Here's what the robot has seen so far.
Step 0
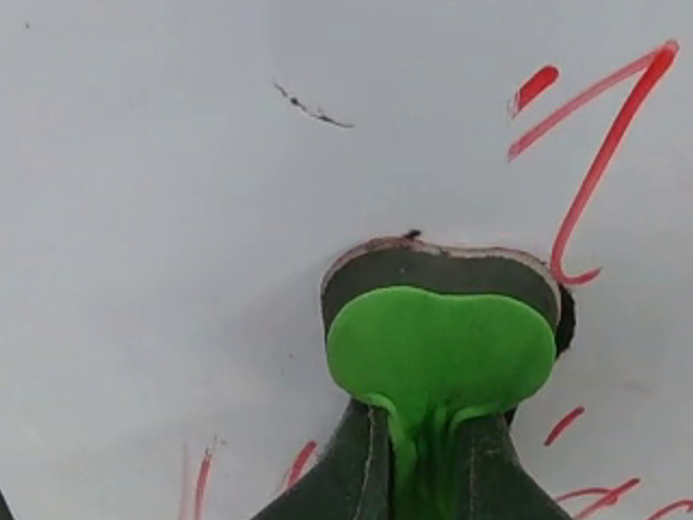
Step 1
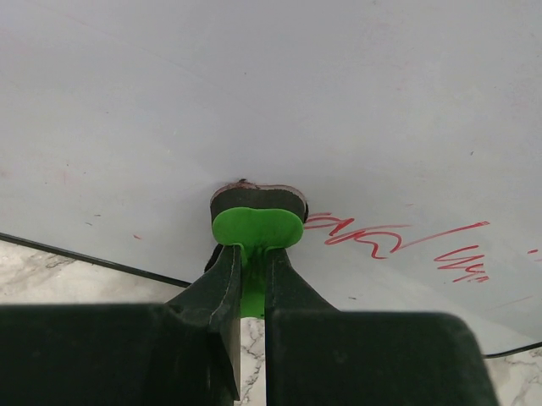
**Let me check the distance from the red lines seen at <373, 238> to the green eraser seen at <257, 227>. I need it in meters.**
About 0.059 m.

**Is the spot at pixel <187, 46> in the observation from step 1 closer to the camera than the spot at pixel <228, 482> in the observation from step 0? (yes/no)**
Yes.

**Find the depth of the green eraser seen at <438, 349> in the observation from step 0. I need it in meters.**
About 0.129 m.

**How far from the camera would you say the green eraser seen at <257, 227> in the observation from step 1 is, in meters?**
About 0.127 m.

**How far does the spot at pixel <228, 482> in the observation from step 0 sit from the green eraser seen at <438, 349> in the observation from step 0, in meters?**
About 0.070 m.

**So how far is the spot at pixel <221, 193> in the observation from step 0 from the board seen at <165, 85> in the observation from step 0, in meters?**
About 0.019 m.

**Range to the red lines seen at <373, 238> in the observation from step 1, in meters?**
About 0.154 m.

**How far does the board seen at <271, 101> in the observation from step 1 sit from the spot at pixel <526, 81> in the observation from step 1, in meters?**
About 0.077 m.

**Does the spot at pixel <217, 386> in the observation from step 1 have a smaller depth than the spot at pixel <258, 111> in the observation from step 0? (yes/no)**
Yes.

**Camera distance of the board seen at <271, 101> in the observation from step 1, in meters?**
About 0.105 m.

